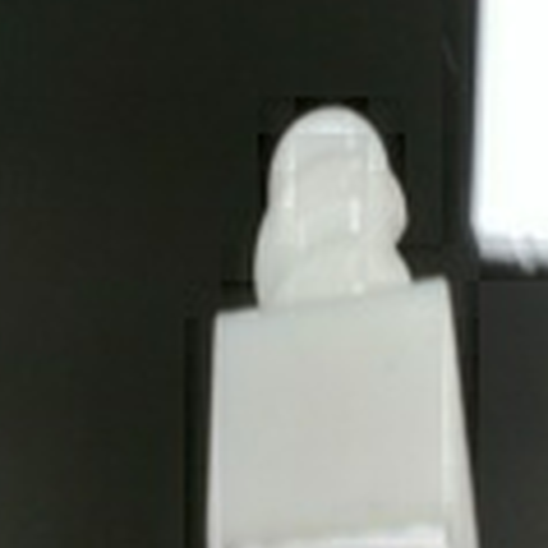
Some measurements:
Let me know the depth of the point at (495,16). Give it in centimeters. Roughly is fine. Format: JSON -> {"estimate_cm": 22}
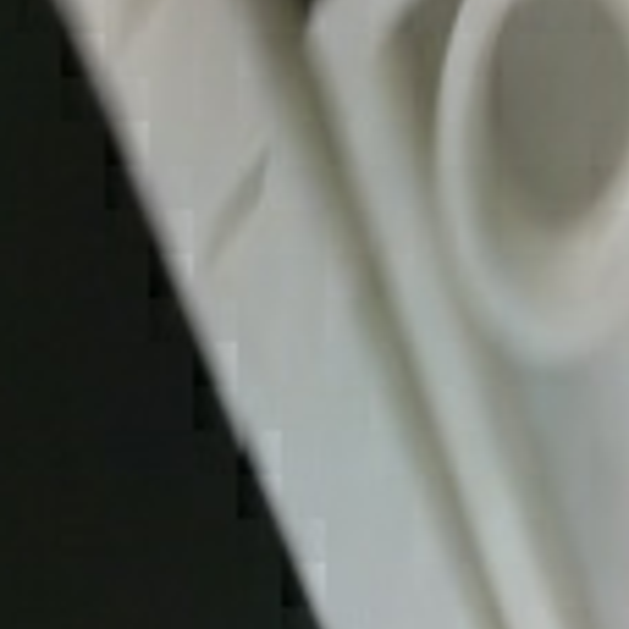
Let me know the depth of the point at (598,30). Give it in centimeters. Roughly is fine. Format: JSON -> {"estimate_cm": 13}
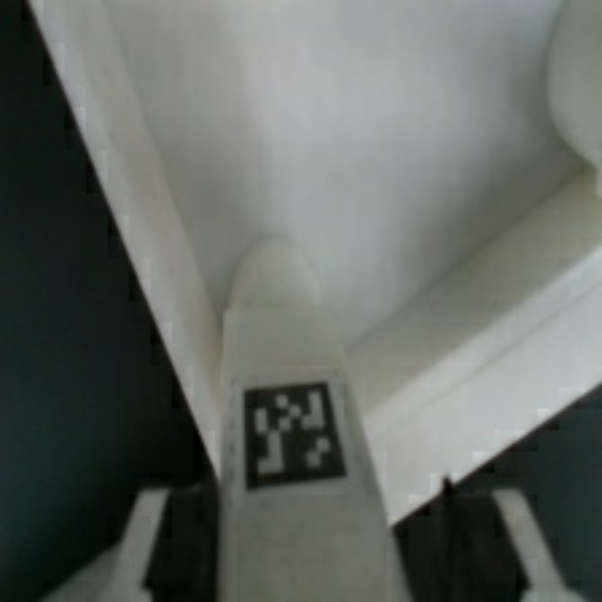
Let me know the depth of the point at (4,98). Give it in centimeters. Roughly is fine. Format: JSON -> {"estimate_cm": 13}
